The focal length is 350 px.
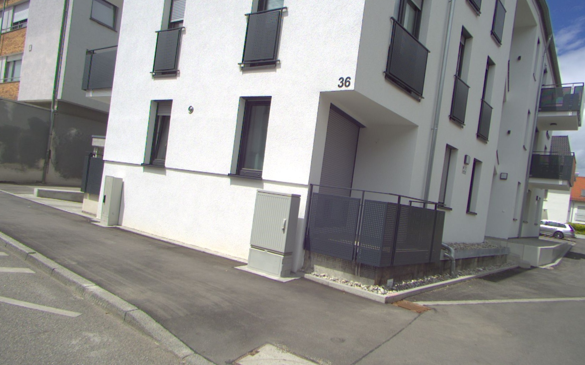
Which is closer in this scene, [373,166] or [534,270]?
[373,166]

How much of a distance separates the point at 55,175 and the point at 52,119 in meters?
2.49

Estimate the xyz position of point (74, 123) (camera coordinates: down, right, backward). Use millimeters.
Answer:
(-2717, -10446, -17027)

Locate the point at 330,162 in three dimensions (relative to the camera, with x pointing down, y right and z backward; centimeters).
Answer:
(-39, 80, -734)

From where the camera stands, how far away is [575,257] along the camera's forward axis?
16.6m

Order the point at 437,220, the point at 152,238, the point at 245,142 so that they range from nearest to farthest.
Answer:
the point at 437,220
the point at 245,142
the point at 152,238

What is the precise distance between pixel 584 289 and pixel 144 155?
37.6 feet

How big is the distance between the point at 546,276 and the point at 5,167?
2018 cm

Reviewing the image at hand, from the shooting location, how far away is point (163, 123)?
29.6 feet

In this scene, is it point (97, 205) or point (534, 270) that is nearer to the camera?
point (97, 205)

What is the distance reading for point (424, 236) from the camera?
6.55m

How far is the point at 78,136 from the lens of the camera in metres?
17.2

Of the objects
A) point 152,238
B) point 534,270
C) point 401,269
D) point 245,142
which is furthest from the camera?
point 534,270

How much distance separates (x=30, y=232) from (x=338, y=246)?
610cm

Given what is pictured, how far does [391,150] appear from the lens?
26.7ft

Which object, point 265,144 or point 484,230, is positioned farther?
point 484,230

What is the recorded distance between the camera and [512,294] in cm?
708

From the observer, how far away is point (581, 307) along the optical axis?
673cm

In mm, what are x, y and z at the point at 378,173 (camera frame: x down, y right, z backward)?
(-197, 2026, -8268)

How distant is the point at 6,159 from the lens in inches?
587

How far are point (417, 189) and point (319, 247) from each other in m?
3.21

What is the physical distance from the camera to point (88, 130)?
1760 cm

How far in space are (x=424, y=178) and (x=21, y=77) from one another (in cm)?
2048
